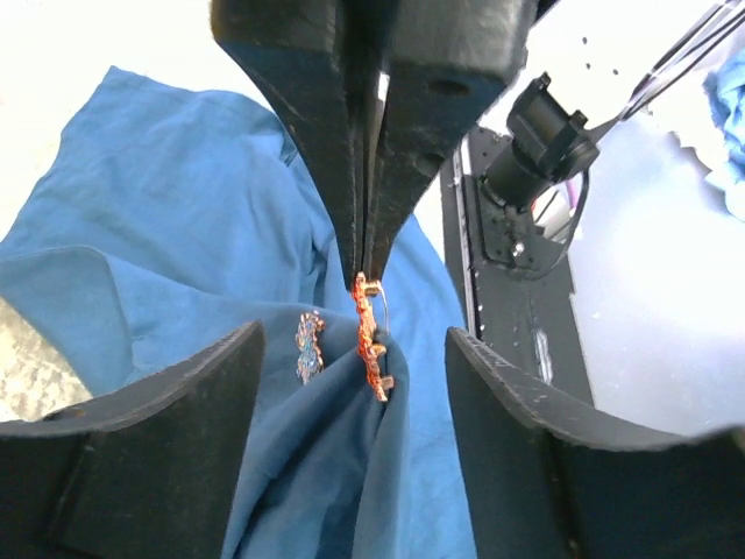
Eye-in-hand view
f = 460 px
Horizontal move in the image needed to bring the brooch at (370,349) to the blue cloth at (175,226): left.
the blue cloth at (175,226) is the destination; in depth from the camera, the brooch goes farther
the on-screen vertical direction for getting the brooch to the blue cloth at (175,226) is up
